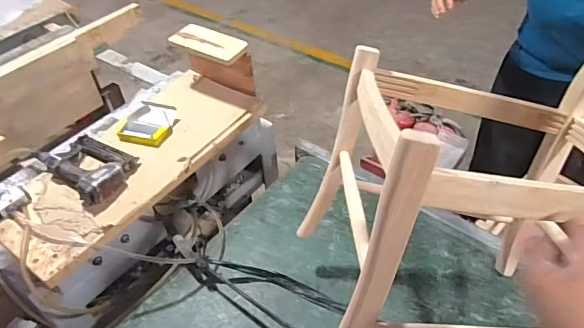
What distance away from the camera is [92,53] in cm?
191.4

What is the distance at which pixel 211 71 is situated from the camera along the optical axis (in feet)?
4.649

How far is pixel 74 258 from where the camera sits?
100.7 cm

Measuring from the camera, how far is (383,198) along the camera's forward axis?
0.528 m

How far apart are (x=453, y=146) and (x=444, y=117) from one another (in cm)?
13.6

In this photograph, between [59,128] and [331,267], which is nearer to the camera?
[331,267]

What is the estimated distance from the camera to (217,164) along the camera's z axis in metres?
1.382

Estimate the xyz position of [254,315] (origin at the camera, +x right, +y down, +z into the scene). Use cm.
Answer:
(-8.8, 35.3, 105.4)

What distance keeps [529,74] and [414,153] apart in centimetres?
116.7

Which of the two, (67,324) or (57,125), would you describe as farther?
(57,125)

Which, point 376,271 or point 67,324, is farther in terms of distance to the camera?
point 67,324

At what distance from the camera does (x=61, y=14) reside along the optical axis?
2.012m

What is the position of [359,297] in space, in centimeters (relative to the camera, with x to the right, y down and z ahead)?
(8.8, 17.3, 58.9)

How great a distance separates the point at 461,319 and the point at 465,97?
1.644 ft

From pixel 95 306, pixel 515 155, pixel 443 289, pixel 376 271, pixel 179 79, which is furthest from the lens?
pixel 515 155

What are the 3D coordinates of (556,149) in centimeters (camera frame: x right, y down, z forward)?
(53.7, -3.0, 91.8)

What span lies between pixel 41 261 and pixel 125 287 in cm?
34.4

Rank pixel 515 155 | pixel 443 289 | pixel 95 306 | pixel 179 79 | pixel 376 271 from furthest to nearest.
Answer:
pixel 515 155 → pixel 179 79 → pixel 95 306 → pixel 443 289 → pixel 376 271

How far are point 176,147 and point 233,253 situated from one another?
1.067 ft

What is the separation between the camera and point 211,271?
113.6 centimetres

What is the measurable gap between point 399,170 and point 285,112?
236.2 centimetres

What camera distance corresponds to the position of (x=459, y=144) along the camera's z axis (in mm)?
1772

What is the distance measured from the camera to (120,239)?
119.1 cm
